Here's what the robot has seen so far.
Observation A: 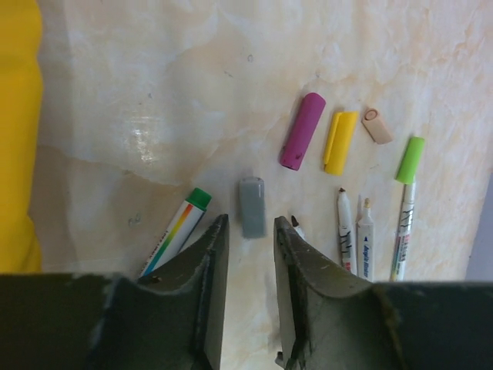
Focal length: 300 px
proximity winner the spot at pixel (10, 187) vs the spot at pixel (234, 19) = the spot at pixel (10, 187)
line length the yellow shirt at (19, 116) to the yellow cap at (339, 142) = 0.160 m
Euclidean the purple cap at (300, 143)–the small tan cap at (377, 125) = 0.081 m
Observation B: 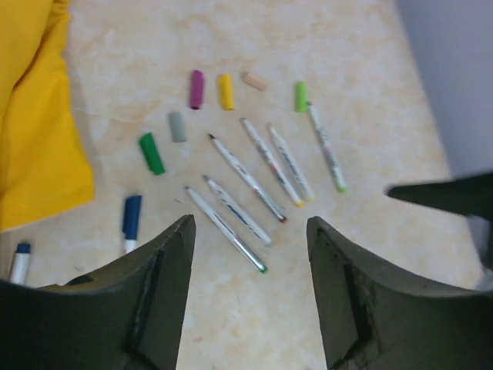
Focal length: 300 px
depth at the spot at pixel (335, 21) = 0.466 m
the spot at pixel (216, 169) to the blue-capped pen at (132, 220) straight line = 0.105 m
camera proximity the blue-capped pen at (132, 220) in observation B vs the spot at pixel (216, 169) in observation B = the blue-capped pen at (132, 220) in observation B
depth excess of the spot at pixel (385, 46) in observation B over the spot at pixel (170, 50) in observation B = 0.201 m
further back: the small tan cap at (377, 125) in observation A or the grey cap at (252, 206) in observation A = the small tan cap
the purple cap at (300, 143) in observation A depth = 0.163 m
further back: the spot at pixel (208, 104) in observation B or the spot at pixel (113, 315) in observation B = the spot at pixel (208, 104) in observation B
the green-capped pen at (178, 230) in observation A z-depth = 0.129 m
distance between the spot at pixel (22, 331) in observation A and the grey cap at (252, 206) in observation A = 0.126 m
